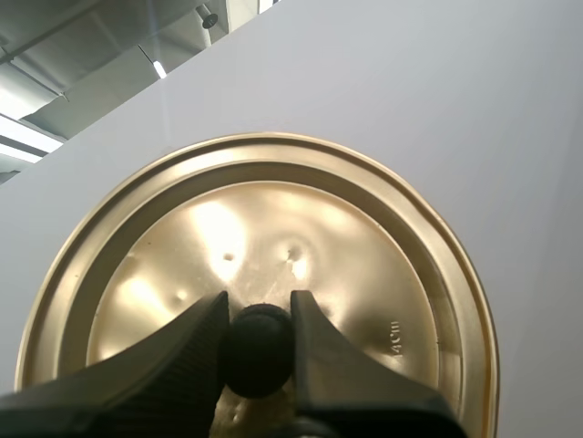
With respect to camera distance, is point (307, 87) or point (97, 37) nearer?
point (307, 87)

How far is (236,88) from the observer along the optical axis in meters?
0.40

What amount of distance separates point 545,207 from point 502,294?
0.12 metres

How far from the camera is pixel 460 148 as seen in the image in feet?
1.40

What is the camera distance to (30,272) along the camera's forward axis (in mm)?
348

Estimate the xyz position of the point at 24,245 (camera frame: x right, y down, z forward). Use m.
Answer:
(-0.272, 0.029, 0.347)

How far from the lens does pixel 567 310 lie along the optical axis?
0.45 m

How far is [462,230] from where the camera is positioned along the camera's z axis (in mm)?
423

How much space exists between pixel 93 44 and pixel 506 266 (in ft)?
5.32

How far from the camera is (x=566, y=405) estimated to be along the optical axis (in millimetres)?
446

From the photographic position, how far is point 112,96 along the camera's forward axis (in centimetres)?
146.2

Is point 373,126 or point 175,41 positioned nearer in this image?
point 373,126

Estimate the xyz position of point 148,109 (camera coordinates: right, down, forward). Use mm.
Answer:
(-163, -116, 383)

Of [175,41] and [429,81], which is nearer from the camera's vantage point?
[429,81]

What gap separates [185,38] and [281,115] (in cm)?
127.2

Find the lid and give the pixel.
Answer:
(364, 245)

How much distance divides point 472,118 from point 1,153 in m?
1.13

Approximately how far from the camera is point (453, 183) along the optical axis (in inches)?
16.71
